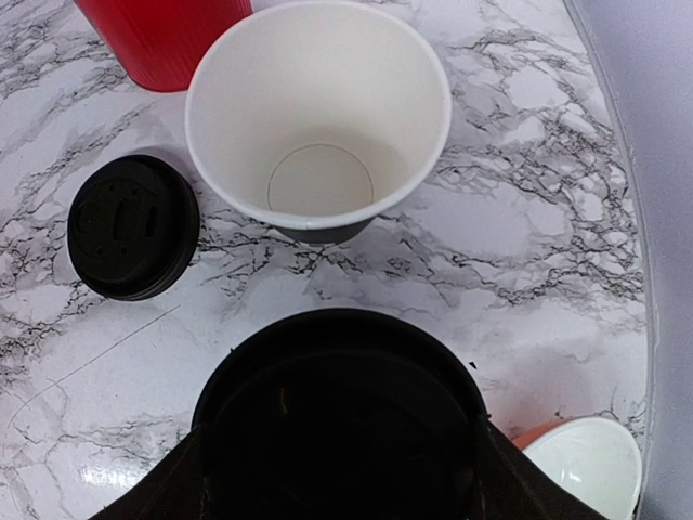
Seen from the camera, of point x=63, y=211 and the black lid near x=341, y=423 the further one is point x=63, y=211.
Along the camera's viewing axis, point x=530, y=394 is 20cm out.
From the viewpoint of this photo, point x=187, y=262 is 21cm away.
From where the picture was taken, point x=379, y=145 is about 19cm away.
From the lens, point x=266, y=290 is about 21cm away.
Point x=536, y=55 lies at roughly 24cm from the camera.
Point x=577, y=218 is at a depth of 22cm.
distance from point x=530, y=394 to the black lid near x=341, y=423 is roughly 18cm
